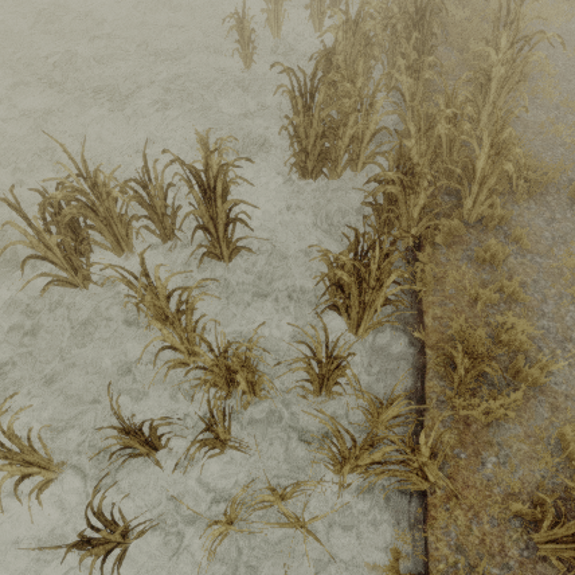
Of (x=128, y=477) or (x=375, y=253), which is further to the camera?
(x=128, y=477)

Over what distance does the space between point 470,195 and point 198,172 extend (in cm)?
354

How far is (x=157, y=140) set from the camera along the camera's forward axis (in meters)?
7.49

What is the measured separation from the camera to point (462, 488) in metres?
4.25

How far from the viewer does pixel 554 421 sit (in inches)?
179

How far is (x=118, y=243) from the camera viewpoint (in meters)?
5.78

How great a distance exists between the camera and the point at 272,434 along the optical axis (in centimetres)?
486

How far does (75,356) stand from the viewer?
539cm

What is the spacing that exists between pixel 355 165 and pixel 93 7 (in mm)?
7515

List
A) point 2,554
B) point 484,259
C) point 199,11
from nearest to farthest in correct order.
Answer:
point 2,554
point 484,259
point 199,11

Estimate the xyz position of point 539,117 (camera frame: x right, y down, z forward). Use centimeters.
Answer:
(444, -297, 742)

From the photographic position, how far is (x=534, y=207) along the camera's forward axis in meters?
6.26

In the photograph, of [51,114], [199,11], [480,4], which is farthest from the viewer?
[199,11]

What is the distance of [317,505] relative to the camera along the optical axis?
4464mm

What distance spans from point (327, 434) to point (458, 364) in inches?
65.3

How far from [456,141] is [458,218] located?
1.03 meters

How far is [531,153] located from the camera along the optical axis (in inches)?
251

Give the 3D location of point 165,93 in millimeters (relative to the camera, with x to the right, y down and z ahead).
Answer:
(-2237, -3605, 8186)

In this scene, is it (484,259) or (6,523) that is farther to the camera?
(484,259)

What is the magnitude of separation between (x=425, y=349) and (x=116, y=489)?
12.5 ft

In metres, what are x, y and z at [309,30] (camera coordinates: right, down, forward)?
(0.51, -5.56, 9.40)

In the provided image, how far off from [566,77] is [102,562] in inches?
408

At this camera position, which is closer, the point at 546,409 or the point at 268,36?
the point at 546,409
